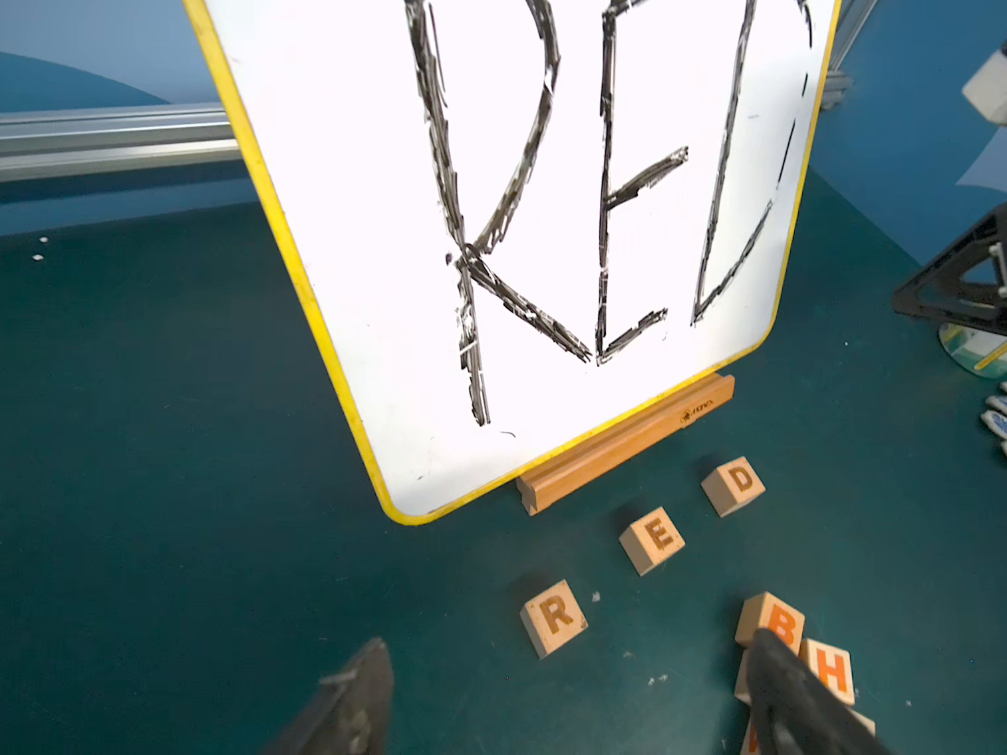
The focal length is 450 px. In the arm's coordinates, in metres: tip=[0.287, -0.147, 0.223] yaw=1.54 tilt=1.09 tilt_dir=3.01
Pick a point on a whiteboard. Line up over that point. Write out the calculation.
Whiteboard: pixel (527, 138)
Going straight down, the gripper lands at: (496, 685)
Gap right in the picture: about -0.018 m (measured parallel to the ground, though from here the point appears right of the landing spot)
Gap up in the picture: about 0.184 m
Picture right, in the arm's axes = (cos(yaw), sin(yaw)) = (cos(1.54), sin(1.54)) = (0.031, 1.000)
Picture up, in the arm's axes = (-sin(yaw), cos(yaw)) = (-1.000, 0.031)
Move = gap right * picture right + gap up * picture up = -0.018 * (0.031, 1.000) + 0.184 * (-1.000, 0.031) = (-0.185, -0.012) m
Target = tip + move = (0.287, -0.147) + (-0.185, -0.012) = (0.102, -0.159) m
Distance to move = sqrt((-0.185)^2 + (-0.012)^2) = 0.185 m
Lined up before the move (within 0.02 m)? 0.185 >= 0.02, so no
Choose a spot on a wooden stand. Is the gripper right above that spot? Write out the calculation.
Wooden stand: pixel (584, 462)
Going straight down, the gripper lands at: (496, 685)
Gap right in the picture: about 0.042 m
Gap up in the picture: about 0.110 m
Picture right, in the arm's axes = (cos(yaw), sin(yaw)) = (cos(1.54), sin(1.54)) = (0.031, 1.000)
Picture up, in the arm's axes = (-sin(yaw), cos(yaw)) = (-1.000, 0.031)
Move = gap right * picture right + gap up * picture up = 0.042 * (0.031, 1.000) + 0.110 * (-1.000, 0.031) = (-0.109, 0.045) m
Target = tip + move = (0.287, -0.147) + (-0.109, 0.045) = (0.178, -0.102) m
Distance to move = sqrt((-0.109)^2 + 0.045^2) = 0.118 m
Lined up (within 0.02 m)? 0.118 >= 0.02, so no
